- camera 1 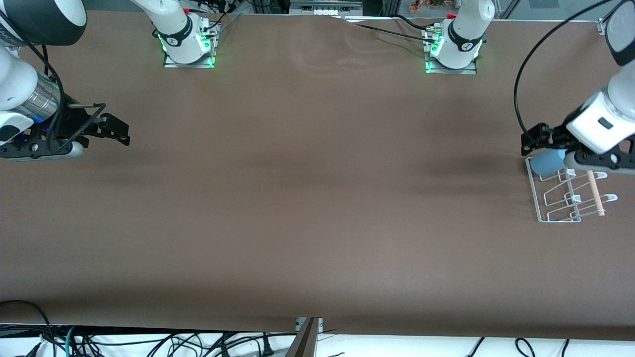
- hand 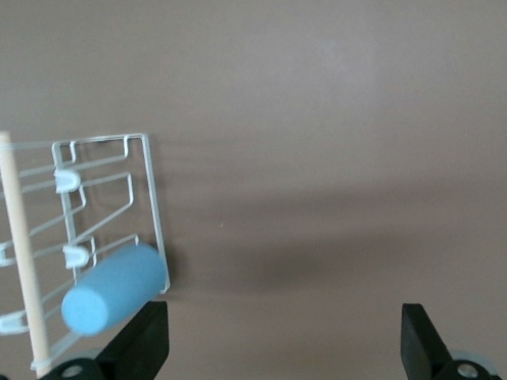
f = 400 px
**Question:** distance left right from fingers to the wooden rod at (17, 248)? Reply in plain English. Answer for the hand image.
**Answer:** Centering the tool tip on the wooden rod at (17, 248) calls for a sideways translation of 11.2 in to the left.

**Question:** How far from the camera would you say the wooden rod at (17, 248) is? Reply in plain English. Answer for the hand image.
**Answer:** The wooden rod at (17, 248) sits 15.4 in from the camera.

